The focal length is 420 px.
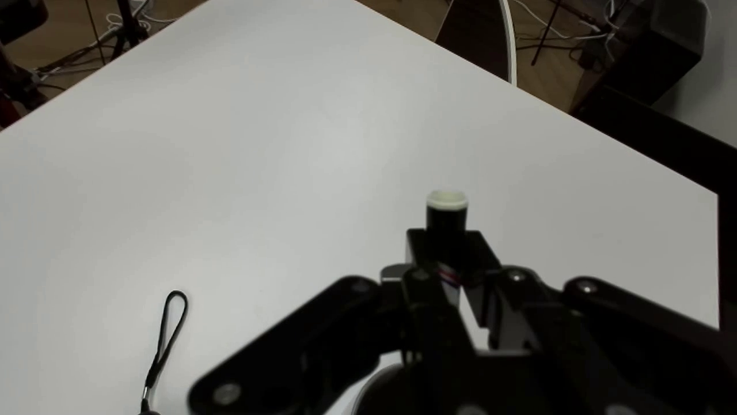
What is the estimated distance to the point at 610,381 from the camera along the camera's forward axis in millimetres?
77

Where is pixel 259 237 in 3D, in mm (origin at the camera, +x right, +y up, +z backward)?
(-114, -29, -434)

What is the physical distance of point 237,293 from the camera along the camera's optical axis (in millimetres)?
400

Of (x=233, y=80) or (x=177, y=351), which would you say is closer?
(x=177, y=351)

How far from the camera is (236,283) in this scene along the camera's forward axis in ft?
1.325

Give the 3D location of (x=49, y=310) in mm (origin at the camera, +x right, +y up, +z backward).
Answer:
(-270, -85, -355)

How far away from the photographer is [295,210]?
461 mm

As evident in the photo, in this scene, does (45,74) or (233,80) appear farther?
(45,74)

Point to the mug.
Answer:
[368, 385]

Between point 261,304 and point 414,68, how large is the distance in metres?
0.421

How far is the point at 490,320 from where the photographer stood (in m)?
0.136

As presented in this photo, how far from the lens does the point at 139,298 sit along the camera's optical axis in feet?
1.234

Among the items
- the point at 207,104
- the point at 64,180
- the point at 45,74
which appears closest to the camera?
the point at 64,180

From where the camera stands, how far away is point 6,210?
389 mm

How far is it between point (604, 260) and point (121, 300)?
1.767 ft

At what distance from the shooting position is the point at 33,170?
16.32 inches

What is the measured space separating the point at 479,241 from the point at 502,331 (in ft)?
0.128

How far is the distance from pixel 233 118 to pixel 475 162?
31.5 cm
